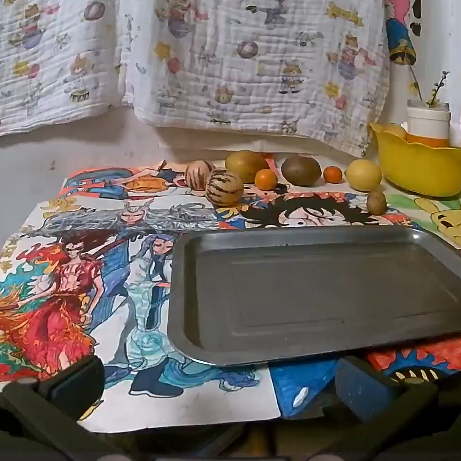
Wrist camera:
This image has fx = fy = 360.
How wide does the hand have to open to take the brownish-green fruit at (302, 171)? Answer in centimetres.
6.6 centimetres.

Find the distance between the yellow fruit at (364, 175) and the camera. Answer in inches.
21.5 inches.

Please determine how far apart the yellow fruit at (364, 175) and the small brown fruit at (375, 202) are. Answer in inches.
3.6 inches.

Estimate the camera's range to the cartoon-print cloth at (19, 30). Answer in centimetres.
45.6 centimetres.

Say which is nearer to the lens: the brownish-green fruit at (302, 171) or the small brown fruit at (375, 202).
The small brown fruit.

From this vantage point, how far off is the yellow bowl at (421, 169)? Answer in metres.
0.511 metres.

